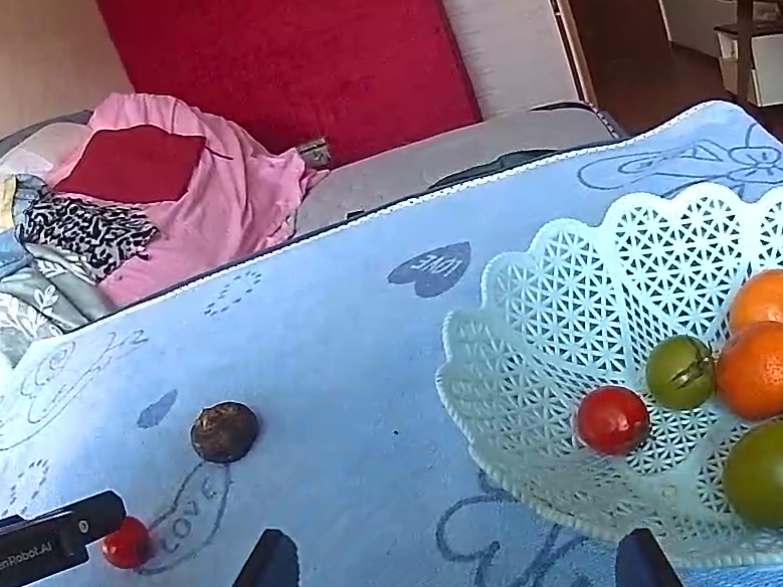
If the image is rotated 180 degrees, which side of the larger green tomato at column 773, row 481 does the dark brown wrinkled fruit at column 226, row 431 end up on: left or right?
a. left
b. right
b
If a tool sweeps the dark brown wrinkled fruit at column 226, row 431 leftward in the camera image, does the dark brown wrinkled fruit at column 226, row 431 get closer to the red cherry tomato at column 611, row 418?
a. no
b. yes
a
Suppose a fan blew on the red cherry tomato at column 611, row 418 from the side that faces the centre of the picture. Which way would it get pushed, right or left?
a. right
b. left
a
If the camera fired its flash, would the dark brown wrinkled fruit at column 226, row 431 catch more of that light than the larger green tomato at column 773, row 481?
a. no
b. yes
a
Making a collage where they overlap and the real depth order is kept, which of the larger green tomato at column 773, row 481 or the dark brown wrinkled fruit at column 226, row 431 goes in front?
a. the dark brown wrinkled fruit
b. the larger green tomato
b
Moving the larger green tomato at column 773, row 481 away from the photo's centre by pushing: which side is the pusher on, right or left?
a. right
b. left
b
